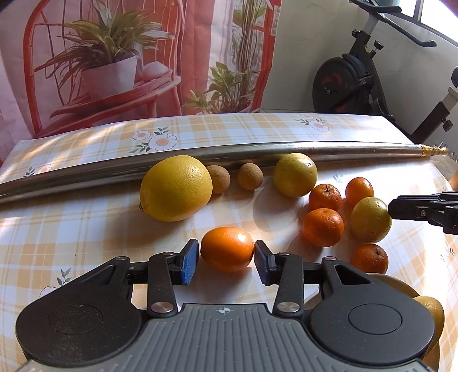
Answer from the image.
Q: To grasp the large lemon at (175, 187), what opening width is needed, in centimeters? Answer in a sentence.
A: The estimated width of the large lemon at (175, 187) is 6 cm.
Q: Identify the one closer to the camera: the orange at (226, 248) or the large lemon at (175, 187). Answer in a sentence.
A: Comparing the orange at (226, 248) with the large lemon at (175, 187), the nearer to the camera is the orange.
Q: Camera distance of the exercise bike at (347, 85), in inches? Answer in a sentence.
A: The distance between the lens and the exercise bike at (347, 85) is 36 in.
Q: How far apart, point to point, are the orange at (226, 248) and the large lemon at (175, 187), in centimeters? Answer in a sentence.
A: The real-world distance between the orange at (226, 248) and the large lemon at (175, 187) is approximately 6 cm.
